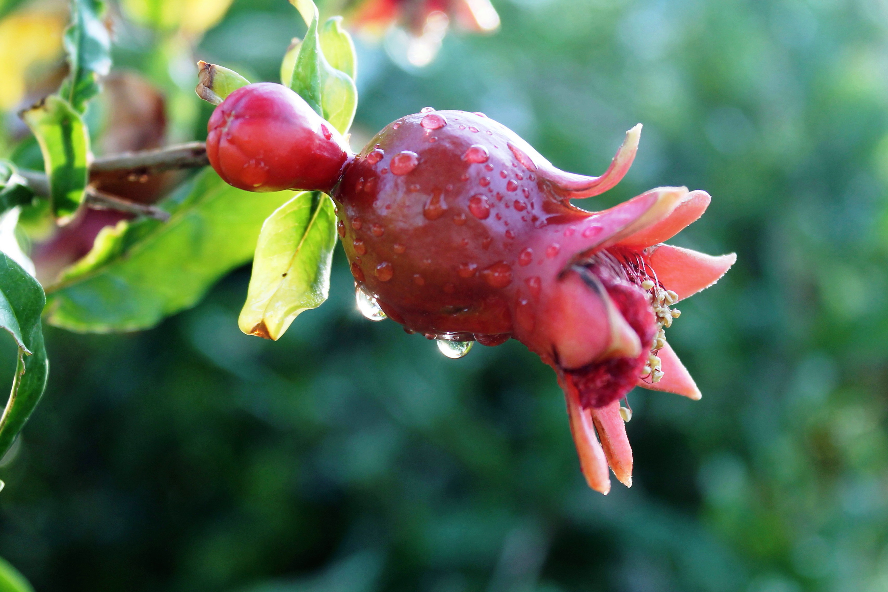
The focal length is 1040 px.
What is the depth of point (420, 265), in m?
0.138
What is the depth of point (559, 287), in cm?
13.3
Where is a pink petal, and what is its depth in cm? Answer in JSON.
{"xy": [615, 223], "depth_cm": 13.3}
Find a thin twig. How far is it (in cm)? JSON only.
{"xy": [134, 168], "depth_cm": 16.5}
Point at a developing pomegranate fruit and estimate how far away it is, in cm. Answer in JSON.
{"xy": [516, 259], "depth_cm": 13.8}
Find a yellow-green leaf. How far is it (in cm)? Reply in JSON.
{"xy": [289, 264], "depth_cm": 14.8}
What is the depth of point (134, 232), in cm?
20.1
